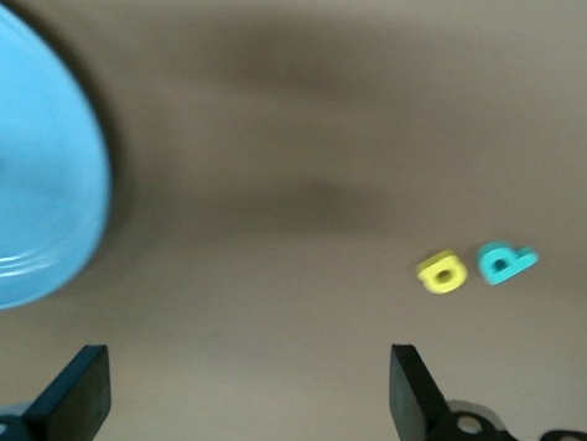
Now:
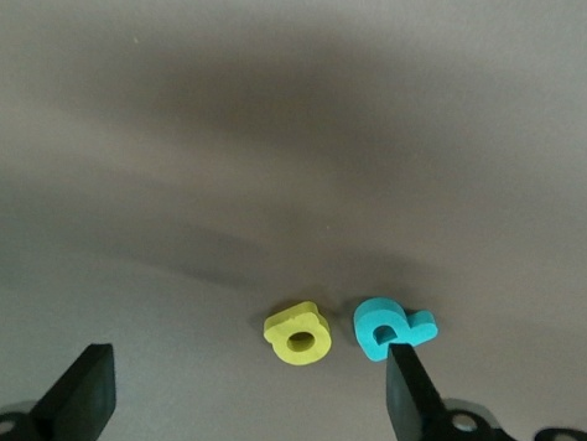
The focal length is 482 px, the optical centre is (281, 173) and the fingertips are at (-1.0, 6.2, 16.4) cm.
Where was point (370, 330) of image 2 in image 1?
[490, 263]
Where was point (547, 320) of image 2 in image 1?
out of view
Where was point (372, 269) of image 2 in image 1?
[487, 222]
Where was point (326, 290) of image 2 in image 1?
[457, 240]
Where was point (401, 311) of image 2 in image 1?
[510, 248]
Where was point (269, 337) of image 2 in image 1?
[420, 276]
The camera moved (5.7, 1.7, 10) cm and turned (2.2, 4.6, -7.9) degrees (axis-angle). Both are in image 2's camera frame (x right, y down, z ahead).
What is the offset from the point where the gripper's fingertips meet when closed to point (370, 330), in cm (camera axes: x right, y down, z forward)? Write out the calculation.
Same point in image 1: (490, 263)
Lens distortion: small
Corrected for the turn = (490, 263) rotated by (-2.2, -4.6, 7.9) degrees = (432, 304)
Parallax in x = 432 - 370 = 62 px
Pixels from centre = 432 - 281 = 151 px
Depth = (focal length * move right - pixels from centre * move ahead) / parallax = (482 * 5.7 - 151 * 10) / 62 = (2747.4 - 1510) / 62 = 1237.4 / 62 = 20.0 cm
Right of the camera = (x - centre x) * depth / focal length = (370 - 281) * 20.0 / 482 = 3.7 cm
Down from the camera = (y - centre y) * depth / focal length = (330 - 173) * 20.0 / 482 = 6.5 cm
Offset = (right, down, depth) - fingertips = (3.7, 6.5, 20.0) - (-1.0, 6.2, 16.4) = (4.7, 0.3, 3.6) cm
Is that point where the fingertips would close? no
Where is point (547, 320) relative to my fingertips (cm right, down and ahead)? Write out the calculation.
Same point in image 1: out of view, so can't triangulate
Depth ~ 20.0 cm
Right of the camera ~ 11.2 cm
Down from the camera ~ 6.1 cm
Offset = (right, down, depth) - fingertips = (11.2, 6.1, 20.0) - (-1.0, 6.2, 16.4) = (12.2, -0.1, 3.6) cm
Is that point where the fingertips would close? no
